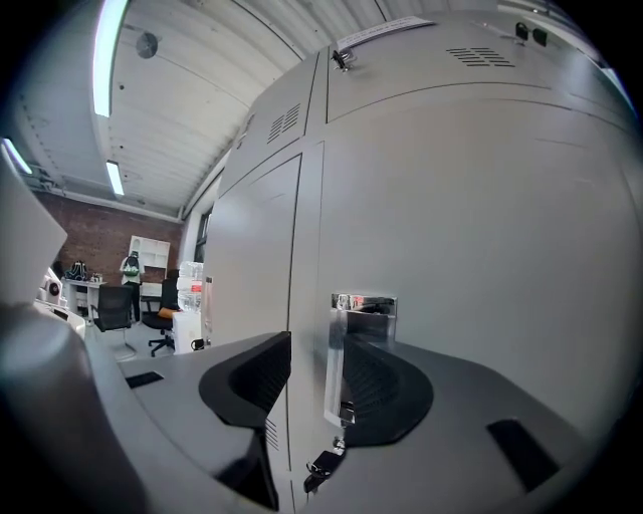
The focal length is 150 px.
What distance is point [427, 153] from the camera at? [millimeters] 78 mm
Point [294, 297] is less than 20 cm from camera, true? yes
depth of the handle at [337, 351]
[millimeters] 110 mm
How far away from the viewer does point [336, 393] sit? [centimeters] 9.0 cm
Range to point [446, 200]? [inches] 2.8 in
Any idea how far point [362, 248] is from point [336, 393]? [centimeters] 10.8 cm
